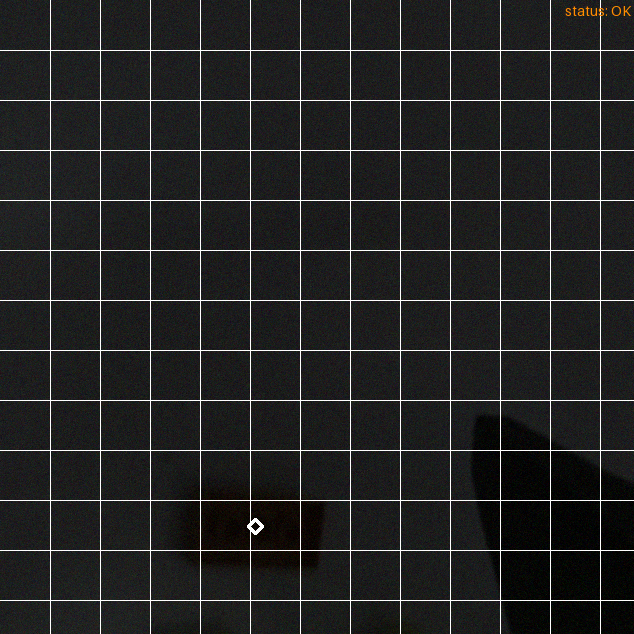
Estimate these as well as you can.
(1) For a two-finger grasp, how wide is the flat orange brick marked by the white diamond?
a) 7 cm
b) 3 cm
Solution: b
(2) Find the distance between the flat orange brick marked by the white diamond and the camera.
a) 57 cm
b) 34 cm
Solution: b
